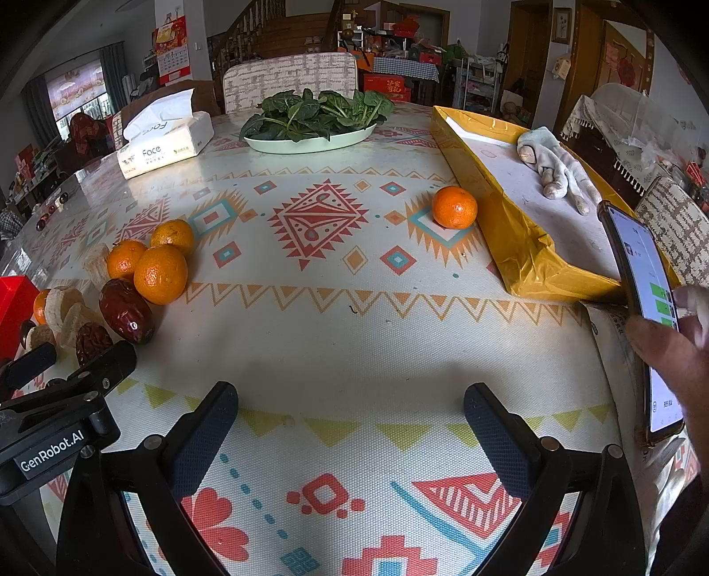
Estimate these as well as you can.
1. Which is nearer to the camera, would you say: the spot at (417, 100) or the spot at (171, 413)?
the spot at (171, 413)
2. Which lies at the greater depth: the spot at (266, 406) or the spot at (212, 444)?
the spot at (266, 406)
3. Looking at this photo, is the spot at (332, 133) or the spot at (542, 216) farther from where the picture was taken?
the spot at (332, 133)
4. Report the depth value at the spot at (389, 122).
34.3 cm
